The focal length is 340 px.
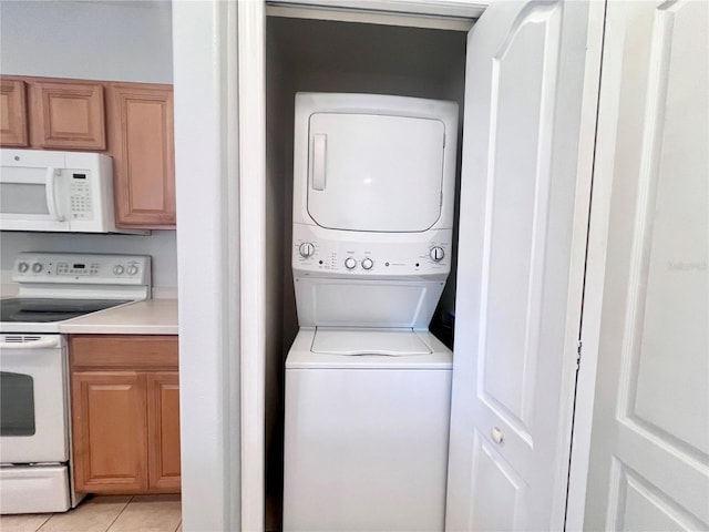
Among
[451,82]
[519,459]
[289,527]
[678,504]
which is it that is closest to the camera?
[678,504]

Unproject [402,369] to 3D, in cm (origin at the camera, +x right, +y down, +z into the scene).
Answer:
(19, 40, 131)

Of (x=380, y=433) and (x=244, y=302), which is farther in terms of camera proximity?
(x=380, y=433)

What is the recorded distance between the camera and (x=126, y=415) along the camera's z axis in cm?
168

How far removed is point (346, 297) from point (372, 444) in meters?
0.64

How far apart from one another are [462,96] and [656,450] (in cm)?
178

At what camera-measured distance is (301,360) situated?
1288 mm

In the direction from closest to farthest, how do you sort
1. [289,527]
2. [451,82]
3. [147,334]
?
[289,527] → [147,334] → [451,82]

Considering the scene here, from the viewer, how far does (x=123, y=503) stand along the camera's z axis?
1.78m

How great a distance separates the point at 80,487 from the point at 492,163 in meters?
2.35

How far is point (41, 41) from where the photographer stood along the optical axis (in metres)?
2.10

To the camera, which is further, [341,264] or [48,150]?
[48,150]

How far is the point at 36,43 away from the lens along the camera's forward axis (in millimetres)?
2098

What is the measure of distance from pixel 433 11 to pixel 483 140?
489 millimetres

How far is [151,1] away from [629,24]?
2488 millimetres

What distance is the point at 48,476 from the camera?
165 centimetres

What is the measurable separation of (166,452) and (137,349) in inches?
21.5

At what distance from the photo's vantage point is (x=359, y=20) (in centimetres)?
119

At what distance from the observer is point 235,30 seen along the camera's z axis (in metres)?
0.98

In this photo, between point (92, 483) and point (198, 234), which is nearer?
point (198, 234)

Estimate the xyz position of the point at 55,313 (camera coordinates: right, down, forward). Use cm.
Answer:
(-162, 26, 184)

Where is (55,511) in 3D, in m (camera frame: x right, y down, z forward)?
(-1.47, 1.21, 1.67)

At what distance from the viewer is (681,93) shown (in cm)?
63
